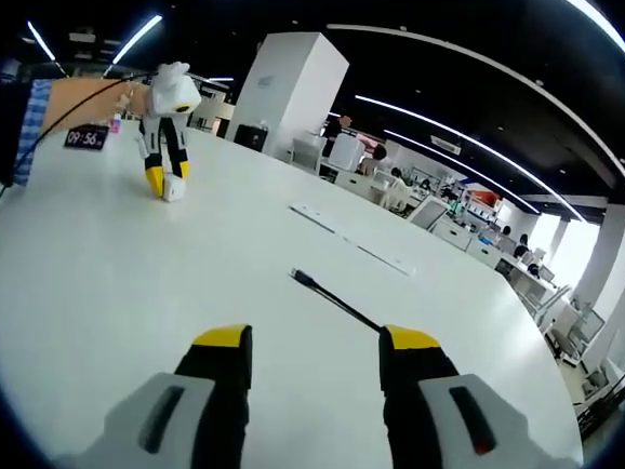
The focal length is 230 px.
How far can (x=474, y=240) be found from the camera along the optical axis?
73.96 inches

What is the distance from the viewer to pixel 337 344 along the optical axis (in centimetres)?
18.9

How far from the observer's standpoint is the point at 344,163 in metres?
2.511

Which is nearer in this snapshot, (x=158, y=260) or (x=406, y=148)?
(x=158, y=260)

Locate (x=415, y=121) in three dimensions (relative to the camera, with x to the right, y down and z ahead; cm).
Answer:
(236.7, -258.7, 439.4)

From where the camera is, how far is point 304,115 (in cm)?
303.4

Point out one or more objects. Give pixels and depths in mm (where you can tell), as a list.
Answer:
- cord (348, 309)
- strip (351, 239): 456 mm
- adapter (174, 191): 309 mm

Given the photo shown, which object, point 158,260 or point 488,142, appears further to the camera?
point 488,142

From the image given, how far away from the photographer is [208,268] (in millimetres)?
218

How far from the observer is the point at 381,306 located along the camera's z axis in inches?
10.69

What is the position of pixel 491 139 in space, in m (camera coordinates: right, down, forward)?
(3.618, -1.895, 3.257)

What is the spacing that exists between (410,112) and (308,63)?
2709 millimetres

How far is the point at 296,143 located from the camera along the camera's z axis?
8.843 feet

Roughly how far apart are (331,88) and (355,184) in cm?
198.7

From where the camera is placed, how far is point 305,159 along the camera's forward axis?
8.884 feet

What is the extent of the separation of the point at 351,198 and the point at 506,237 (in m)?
3.013

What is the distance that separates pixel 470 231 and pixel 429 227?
1.209m

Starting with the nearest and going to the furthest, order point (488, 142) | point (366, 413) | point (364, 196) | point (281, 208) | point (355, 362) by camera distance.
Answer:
point (366, 413)
point (355, 362)
point (281, 208)
point (364, 196)
point (488, 142)
